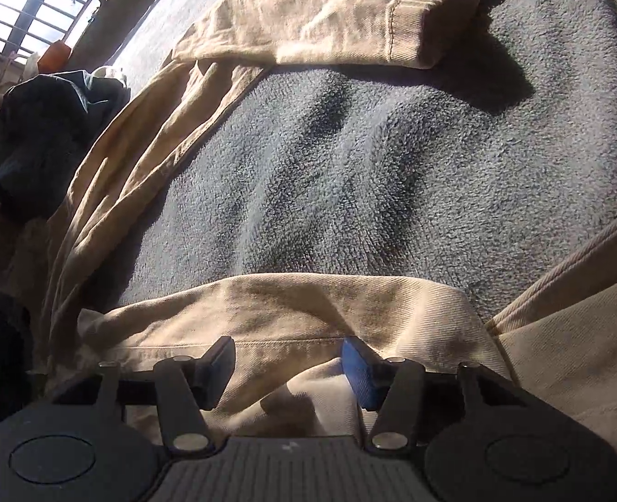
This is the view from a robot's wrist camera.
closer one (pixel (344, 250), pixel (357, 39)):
pixel (344, 250)
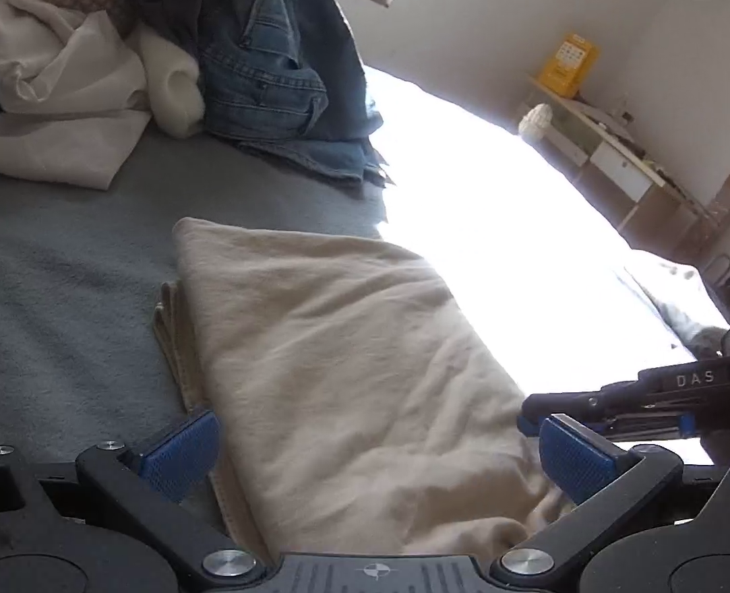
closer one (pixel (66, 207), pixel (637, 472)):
pixel (637, 472)
